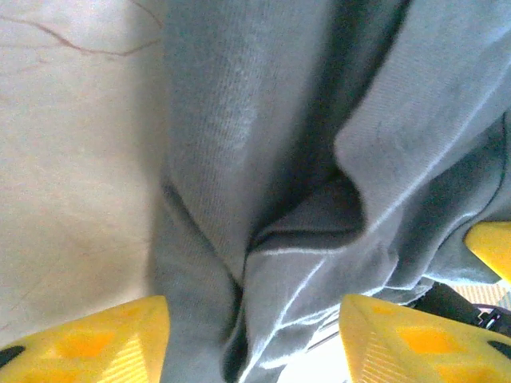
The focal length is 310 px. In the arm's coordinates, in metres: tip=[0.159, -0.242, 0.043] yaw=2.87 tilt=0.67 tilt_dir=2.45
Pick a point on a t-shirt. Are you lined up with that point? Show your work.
T-shirt: pixel (263, 199)
Where the gripper would land, going straight down: (253, 311)
Offset right in the picture: about 0.011 m
Offset up in the picture: about 0.032 m
Picture right, in the arm's axes = (cos(yaw), sin(yaw)) = (cos(2.87), sin(2.87)) = (-0.963, 0.268)
Picture up, in the arm's axes = (-sin(yaw), cos(yaw)) = (-0.268, -0.963)
Move = offset right * picture right + offset up * picture up = 0.011 * (-0.963, 0.268) + 0.032 * (-0.268, -0.963) = (-0.019, -0.028) m
New position = tip + move = (0.159, -0.242) + (-0.019, -0.028) = (0.140, -0.270) m
Length of the move = sqrt((-0.019)^2 + (-0.028)^2) = 0.034 m
Lined up (within 0.02 m)? 0.034 >= 0.02, so no
